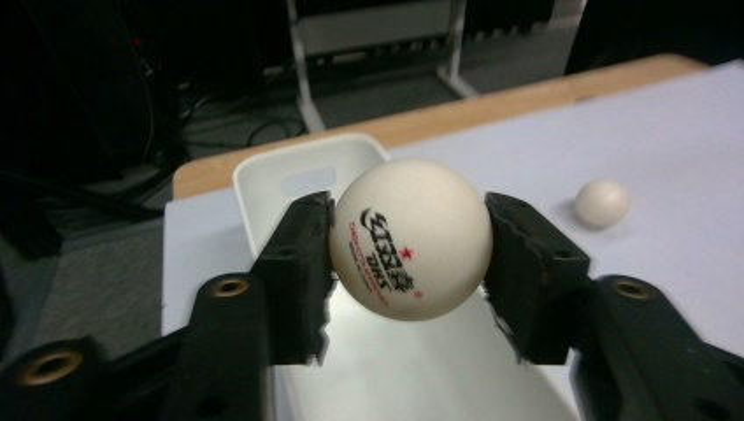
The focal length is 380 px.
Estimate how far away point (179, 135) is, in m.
1.576
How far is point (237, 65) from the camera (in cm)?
158.4
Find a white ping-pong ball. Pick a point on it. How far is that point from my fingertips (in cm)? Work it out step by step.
Where the fingertips would meet: at (404, 236), depth ≈ 11.4 cm
White ping-pong ball: at (409, 241), depth ≈ 8.0 cm
Ahead = object depth − fingertip depth = 8.0 − 11.4 = -3.4 cm
Right of the fingertips ≈ -0.2 cm
Down from the fingertips ≈ -0.1 cm
Straight-line distance = √(ahead² + right² + down²) = √((-3.4)² + (-0.2)² + (-0.1)²) = 3.4 cm
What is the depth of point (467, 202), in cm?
8.6
